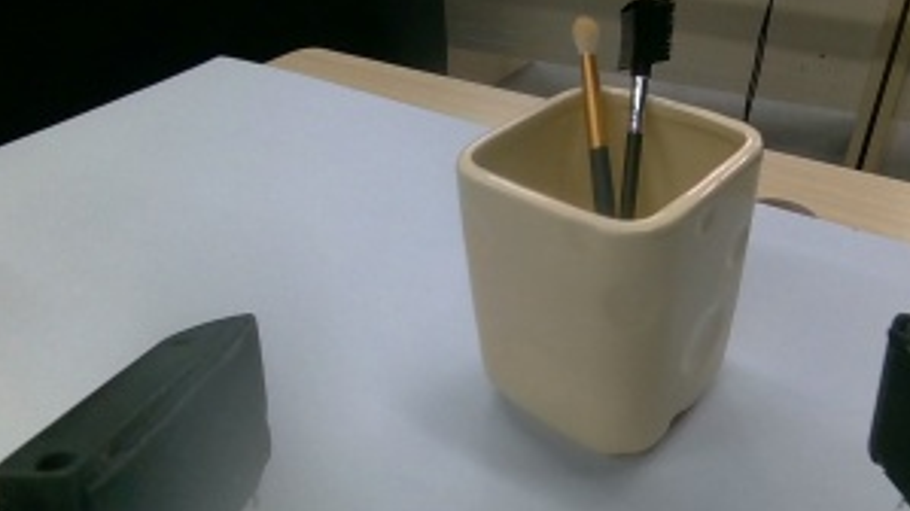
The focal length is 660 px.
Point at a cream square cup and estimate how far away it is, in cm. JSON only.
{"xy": [604, 290], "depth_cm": 19.7}
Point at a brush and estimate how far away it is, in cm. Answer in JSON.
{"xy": [646, 13], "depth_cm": 24.3}
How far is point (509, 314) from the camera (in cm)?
23.8
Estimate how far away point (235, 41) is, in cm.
101.5
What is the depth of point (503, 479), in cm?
25.3
